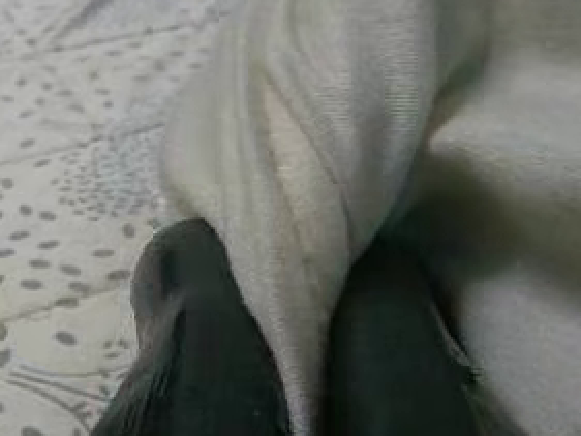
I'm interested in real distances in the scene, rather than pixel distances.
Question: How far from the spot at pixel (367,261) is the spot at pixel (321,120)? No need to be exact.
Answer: 14mm

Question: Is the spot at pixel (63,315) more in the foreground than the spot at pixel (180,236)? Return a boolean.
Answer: false

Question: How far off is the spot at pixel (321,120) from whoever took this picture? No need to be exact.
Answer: 80mm

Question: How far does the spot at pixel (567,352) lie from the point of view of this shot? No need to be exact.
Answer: 81mm

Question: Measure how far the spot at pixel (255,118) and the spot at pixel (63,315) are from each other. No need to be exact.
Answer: 239mm

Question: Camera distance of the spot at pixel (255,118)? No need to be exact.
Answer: 84mm

